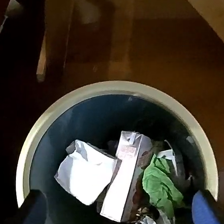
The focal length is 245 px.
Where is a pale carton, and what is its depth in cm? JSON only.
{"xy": [125, 177], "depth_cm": 34.7}
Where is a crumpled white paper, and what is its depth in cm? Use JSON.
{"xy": [85, 173], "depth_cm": 34.4}
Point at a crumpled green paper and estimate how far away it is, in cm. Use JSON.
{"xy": [161, 185], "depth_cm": 33.4}
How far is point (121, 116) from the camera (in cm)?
35.1
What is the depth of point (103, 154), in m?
0.346
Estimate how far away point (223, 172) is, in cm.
45.8
